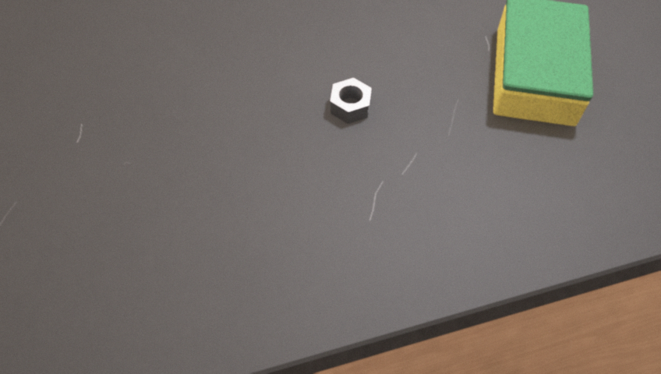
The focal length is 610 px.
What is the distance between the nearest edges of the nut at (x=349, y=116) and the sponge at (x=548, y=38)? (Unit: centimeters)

8 cm

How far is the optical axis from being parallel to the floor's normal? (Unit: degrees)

32 deg

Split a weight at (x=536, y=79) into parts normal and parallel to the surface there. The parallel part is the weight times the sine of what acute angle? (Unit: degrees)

0 deg

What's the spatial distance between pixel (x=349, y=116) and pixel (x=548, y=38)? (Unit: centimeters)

14 cm

